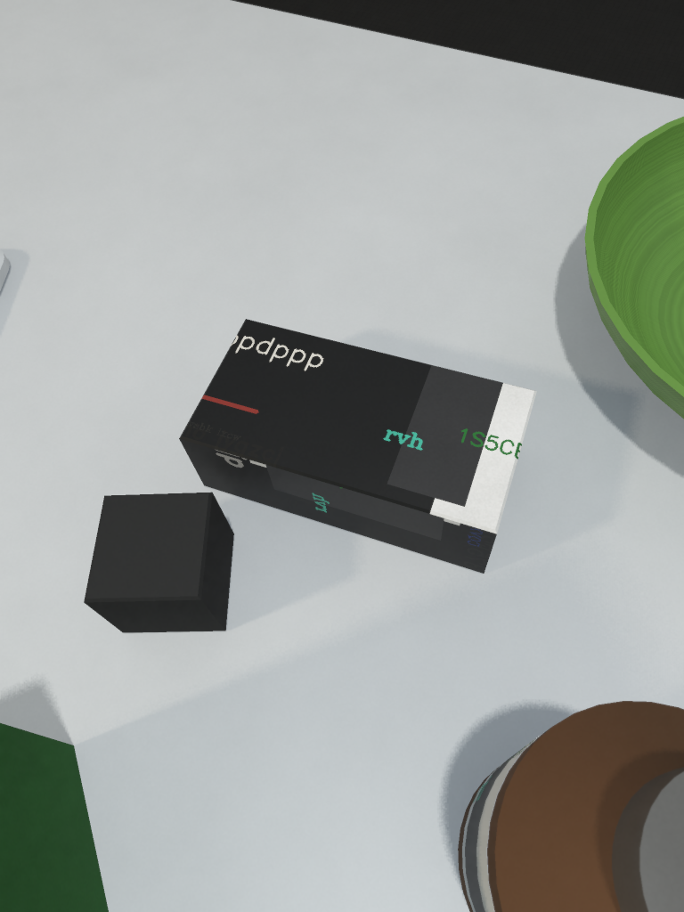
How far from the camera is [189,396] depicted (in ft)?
0.90

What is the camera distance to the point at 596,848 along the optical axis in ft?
0.34

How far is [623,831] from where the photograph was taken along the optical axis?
0.315 feet

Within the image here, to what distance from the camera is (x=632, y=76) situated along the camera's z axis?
1631 mm

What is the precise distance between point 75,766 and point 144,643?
4.0 centimetres

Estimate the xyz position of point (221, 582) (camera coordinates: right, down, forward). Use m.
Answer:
(-0.039, 0.041, 0.220)

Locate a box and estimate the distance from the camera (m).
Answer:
(362, 441), 0.216 m

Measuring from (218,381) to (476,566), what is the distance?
0.11 meters

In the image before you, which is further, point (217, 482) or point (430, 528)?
point (217, 482)

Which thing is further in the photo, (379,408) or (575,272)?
(575,272)

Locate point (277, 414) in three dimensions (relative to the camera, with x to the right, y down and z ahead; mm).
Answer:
(-21, -14, 224)

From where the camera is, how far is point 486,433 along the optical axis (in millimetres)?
215

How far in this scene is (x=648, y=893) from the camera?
0.09 metres

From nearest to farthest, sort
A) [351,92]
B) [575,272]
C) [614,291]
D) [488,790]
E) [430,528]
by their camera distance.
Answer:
[488,790]
[430,528]
[614,291]
[575,272]
[351,92]

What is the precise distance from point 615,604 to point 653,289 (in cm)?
13.3

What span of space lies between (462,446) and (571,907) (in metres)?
0.13

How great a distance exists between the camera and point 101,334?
0.962 feet

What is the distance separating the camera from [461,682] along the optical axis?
21.2 centimetres
